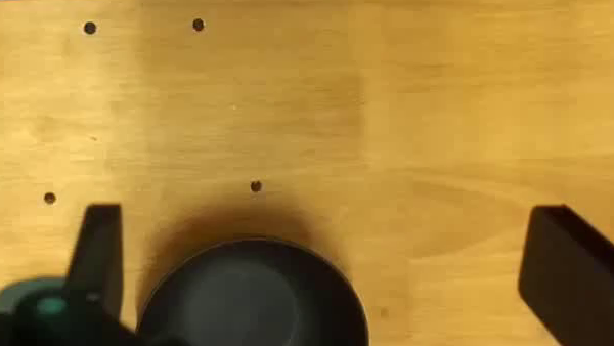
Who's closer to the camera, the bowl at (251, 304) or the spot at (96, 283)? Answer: The spot at (96, 283)
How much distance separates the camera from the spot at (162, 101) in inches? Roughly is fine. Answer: 22 inches
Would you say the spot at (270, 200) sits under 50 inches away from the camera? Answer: Yes
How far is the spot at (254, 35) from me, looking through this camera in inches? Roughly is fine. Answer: 22 inches
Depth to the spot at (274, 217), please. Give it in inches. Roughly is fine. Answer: 23 inches
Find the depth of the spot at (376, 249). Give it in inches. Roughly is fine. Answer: 24 inches
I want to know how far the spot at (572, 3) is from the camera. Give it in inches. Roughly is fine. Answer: 24 inches
